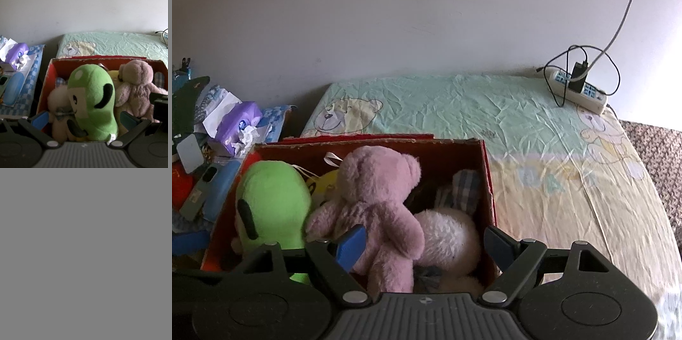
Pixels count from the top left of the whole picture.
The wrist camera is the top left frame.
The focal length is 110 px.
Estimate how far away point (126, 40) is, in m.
0.51
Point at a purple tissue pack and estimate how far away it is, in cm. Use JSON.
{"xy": [15, 56], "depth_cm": 42.8}
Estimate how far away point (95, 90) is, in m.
0.14
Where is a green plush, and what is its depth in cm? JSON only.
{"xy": [94, 93], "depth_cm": 14.3}
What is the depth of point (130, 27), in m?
0.54
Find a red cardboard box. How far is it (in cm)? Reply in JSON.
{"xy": [46, 81], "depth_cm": 22.1}
